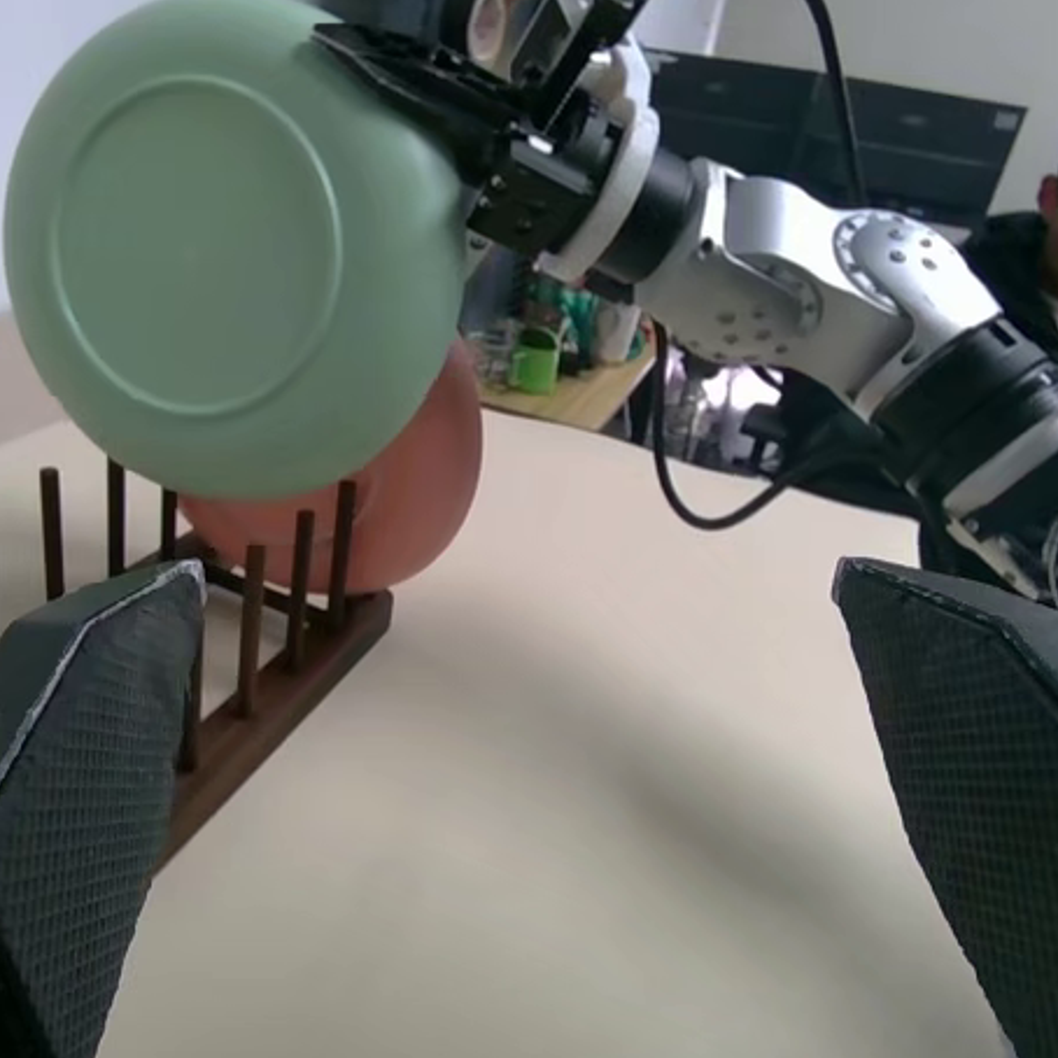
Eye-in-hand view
**Dragging the green plate at (236, 229) to the left in the image: away from the centre or toward the centre?**
away from the centre

**The green plate at (236, 229) never gets reached by a sideways scan starting at the image centre if the scan goes which way, left or right?**
right

